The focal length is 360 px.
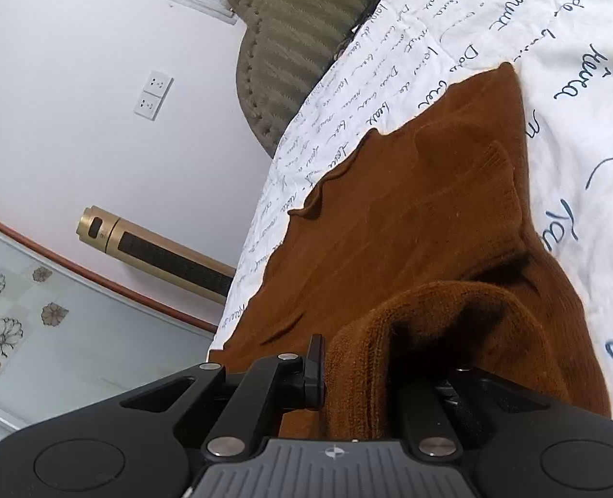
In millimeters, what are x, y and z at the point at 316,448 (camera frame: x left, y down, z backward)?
(-1, 34, -55)

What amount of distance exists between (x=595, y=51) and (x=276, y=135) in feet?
3.81

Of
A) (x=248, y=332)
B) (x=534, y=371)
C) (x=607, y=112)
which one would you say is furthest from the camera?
(x=248, y=332)

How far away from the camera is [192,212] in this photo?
1.31 m

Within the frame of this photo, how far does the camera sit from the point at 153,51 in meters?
1.09

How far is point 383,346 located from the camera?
8.8cm

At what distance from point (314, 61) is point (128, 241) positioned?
2.845 feet

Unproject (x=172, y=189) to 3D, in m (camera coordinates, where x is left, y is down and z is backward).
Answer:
(0.503, -0.222, -1.270)

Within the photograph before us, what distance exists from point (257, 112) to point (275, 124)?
0.08 meters

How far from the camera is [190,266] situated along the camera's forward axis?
1140 mm

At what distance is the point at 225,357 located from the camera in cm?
44.2

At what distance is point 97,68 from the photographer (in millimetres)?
1067

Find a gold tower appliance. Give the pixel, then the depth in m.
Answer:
(154, 247), 1.102 m

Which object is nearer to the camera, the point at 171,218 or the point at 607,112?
the point at 607,112

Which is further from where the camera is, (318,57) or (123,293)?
(123,293)

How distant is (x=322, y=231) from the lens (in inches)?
14.10

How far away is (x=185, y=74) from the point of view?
1135 millimetres

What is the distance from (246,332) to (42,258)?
50.71 inches
